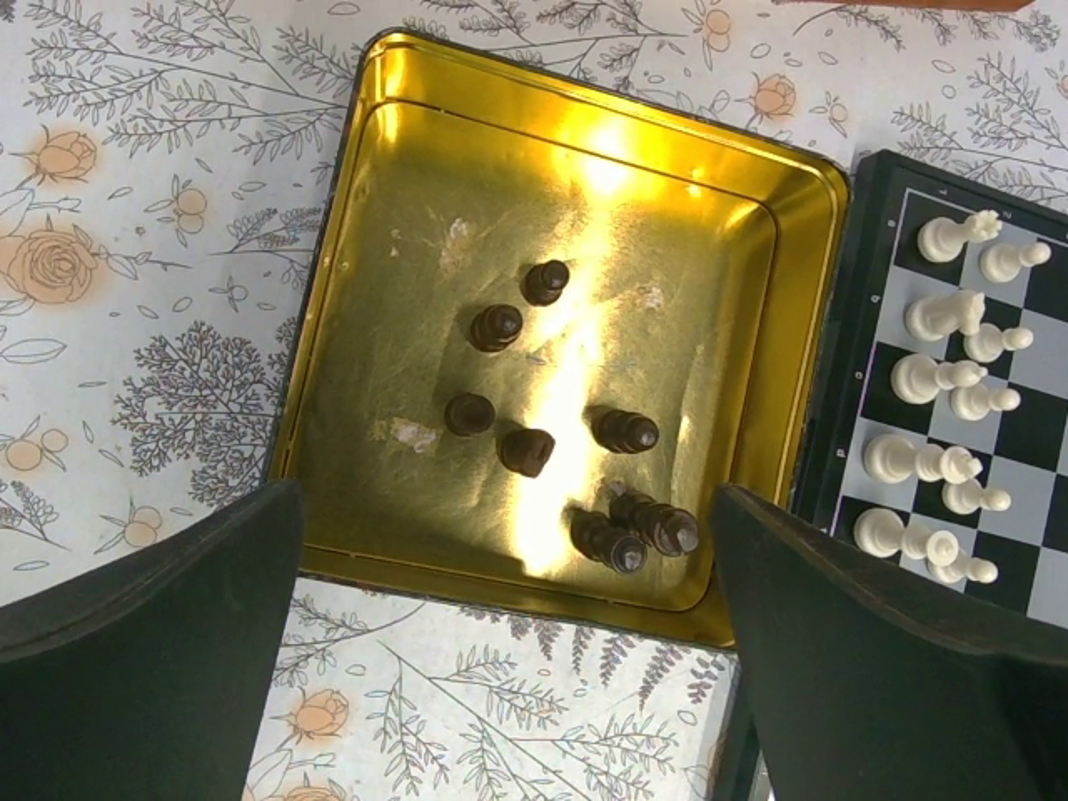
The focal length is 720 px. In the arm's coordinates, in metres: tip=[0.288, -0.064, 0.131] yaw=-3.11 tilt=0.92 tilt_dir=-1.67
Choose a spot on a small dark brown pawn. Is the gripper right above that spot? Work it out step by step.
Small dark brown pawn: at (524, 449)
Spot straight below the gripper: (457, 470)
Offset right in the picture ≈ 0.019 m
Offset up in the picture ≈ 0.008 m
Picture right, in the arm's axes = (cos(yaw), sin(yaw)) = (cos(-3.11), sin(-3.11)) = (-1.000, -0.032)
Picture up, in the arm's axes = (-sin(yaw), cos(yaw)) = (0.032, -1.000)
Move = offset right × picture right + offset up × picture up = 0.019 × (-1.000, -0.032) + 0.008 × (0.032, -1.000) = (-0.019, -0.009) m
New position = tip + move = (0.288, -0.064) + (-0.019, -0.009) = (0.269, -0.073) m
Distance to move = √((-0.019)² + (-0.009)²) = 0.021 m
Lined up (within 0.02 m)? 0.021 ≥ 0.02, so no
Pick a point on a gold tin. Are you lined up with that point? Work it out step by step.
Gold tin: at (514, 167)
Spot straight below the gripper: (457, 470)
Offset right in the picture ≈ 0.021 m
Offset up in the picture ≈ 0.114 m
Picture right, in the arm's axes = (cos(yaw), sin(yaw)) = (cos(-3.11), sin(-3.11)) = (-1.000, -0.032)
Picture up, in the arm's axes = (-sin(yaw), cos(yaw)) = (0.032, -1.000)
Move = offset right × picture right + offset up × picture up = 0.021 × (-1.000, -0.032) + 0.114 × (0.032, -1.000) = (-0.017, -0.115) m
New position = tip + move = (0.288, -0.064) + (-0.017, -0.115) = (0.271, -0.179) m
Distance to move = √((-0.017)² + (-0.115)²) = 0.116 m
Lined up (within 0.02 m)? 0.116 ≥ 0.02, so no
